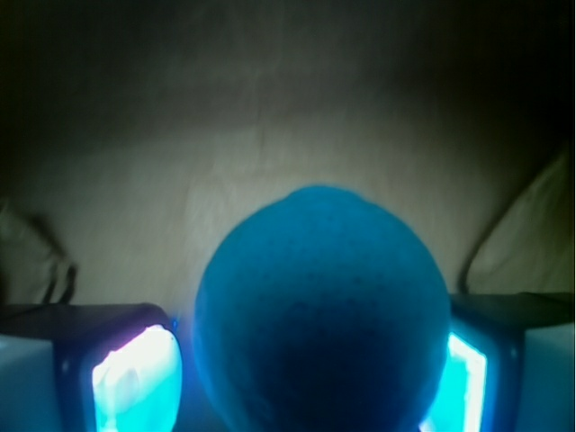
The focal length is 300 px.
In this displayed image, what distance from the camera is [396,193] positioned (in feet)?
0.259

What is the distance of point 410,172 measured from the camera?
0.258 ft

